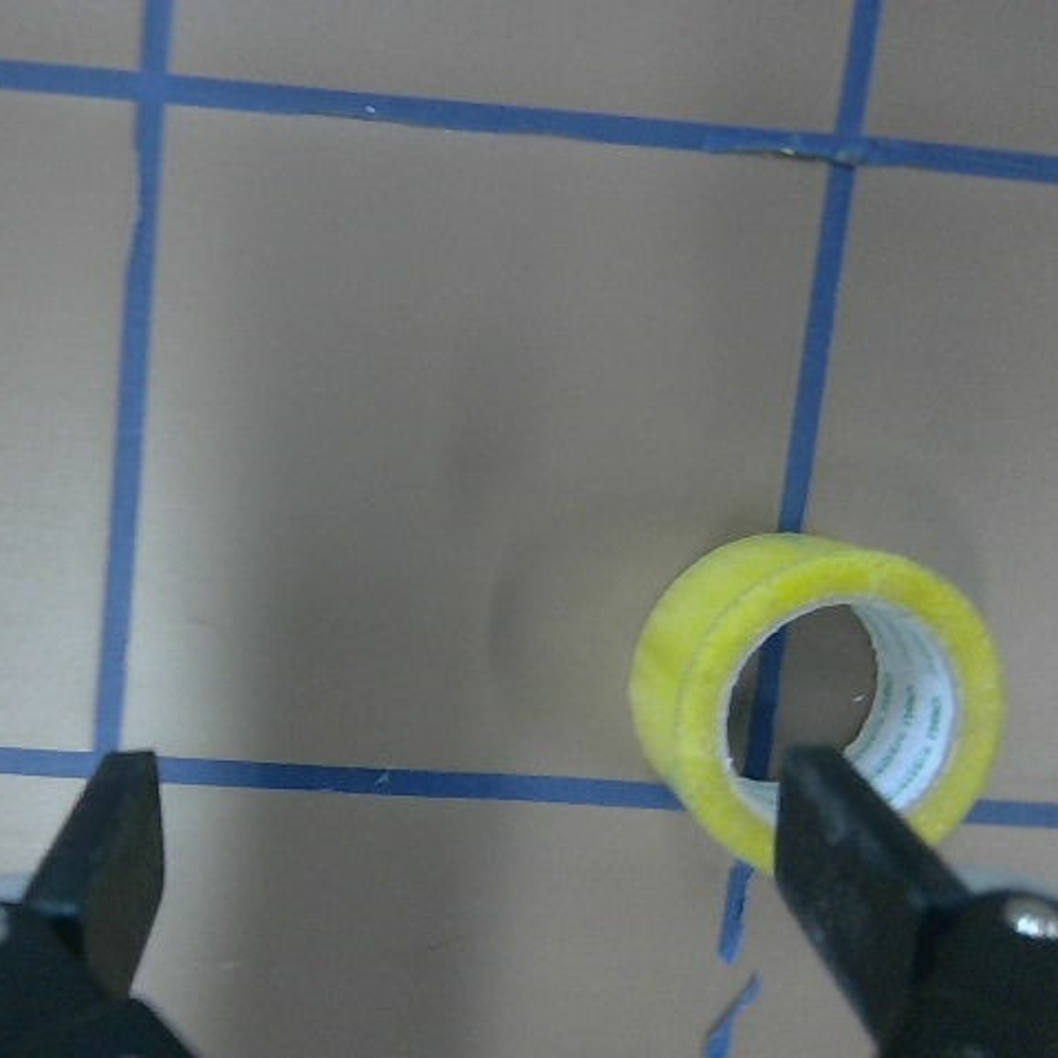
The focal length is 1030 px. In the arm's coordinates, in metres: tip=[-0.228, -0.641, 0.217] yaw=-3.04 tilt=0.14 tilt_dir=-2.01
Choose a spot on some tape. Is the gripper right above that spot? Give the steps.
Tape: pixel (926, 743)
Where the gripper would land: (398, 581)
Gap right in the picture ≈ 0.176 m
Gap up in the picture ≈ -0.054 m
Picture right, in the arm's axes = (cos(yaw), sin(yaw)) = (cos(-3.04), sin(-3.04)) = (-0.995, -0.101)
Picture up, in the arm's axes = (-sin(yaw), cos(yaw)) = (0.101, -0.995)
Move = gap right × picture right + gap up × picture up = 0.176 × (-0.995, -0.101) + (-0.054) × (0.101, -0.995) = (-0.181, 0.036) m
Goal = tip + move = (-0.228, -0.641) + (-0.181, 0.036) = (-0.409, -0.605) m
Distance to move = √((-0.181)² + 0.036²) = 0.185 m
Lined up (within 0.02 m)? 0.185 ≥ 0.02, so no
